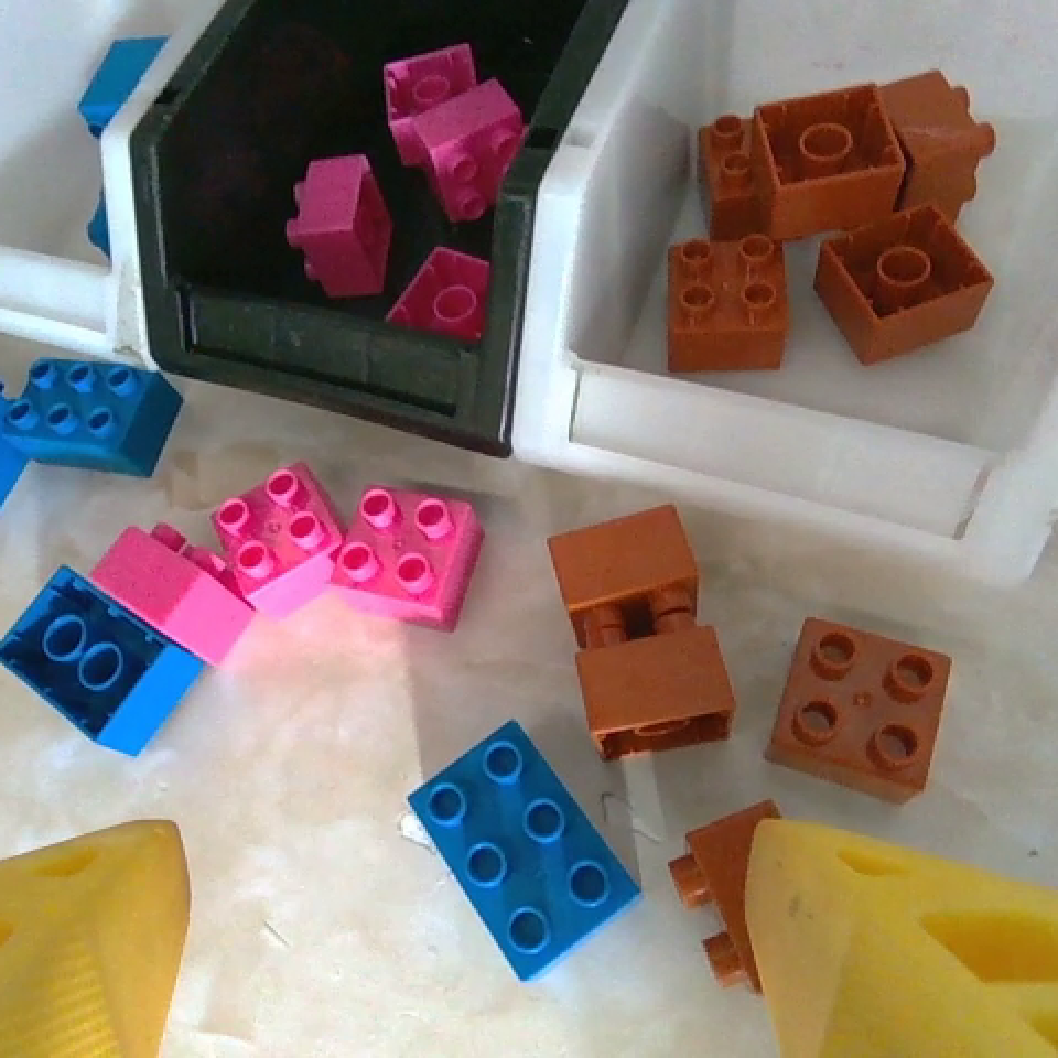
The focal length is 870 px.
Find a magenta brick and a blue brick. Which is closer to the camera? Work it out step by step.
Magenta brick: pixel (342, 225), depth ≈ 26.6 cm
Blue brick: pixel (538, 871), depth ≈ 18.8 cm
Comparison: 18.8 < 26.6
Closer to the camera: blue brick
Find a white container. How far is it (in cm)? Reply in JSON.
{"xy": [940, 452], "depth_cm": 18.3}
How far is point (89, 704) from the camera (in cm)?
23.2
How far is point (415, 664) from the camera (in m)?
0.24
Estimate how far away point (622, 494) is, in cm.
24.6
